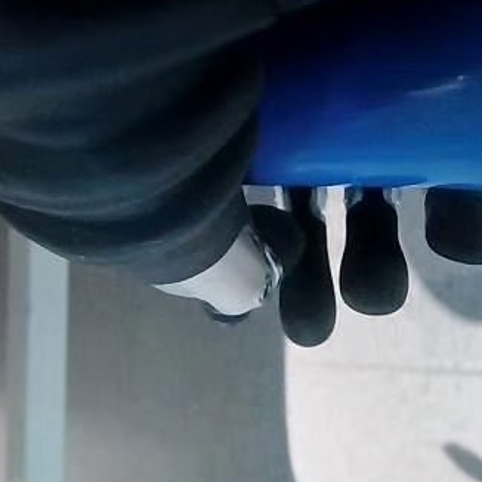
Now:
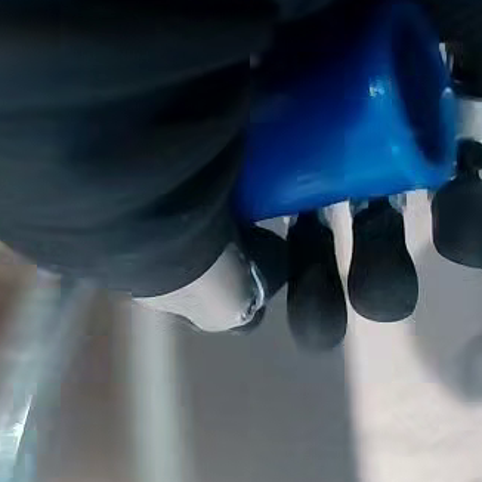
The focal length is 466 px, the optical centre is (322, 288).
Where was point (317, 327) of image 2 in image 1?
moved
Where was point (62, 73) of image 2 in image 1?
on the gripper
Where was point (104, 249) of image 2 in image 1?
on the gripper
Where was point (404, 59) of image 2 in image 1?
moved
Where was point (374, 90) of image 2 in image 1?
moved
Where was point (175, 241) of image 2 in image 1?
on the gripper
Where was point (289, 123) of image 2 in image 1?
moved
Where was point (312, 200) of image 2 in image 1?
on the gripper
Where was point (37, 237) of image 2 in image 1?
on the gripper
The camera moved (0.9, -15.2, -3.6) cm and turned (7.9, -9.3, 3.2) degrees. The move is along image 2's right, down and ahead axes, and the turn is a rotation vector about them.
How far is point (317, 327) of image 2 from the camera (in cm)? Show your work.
Match in image 1: it moved, so can't triangulate
Depth ≈ 11.3 cm
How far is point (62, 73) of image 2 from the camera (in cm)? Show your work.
Match in image 1: it moves with the camera, so can't triangulate
Depth ≈ 4.1 cm
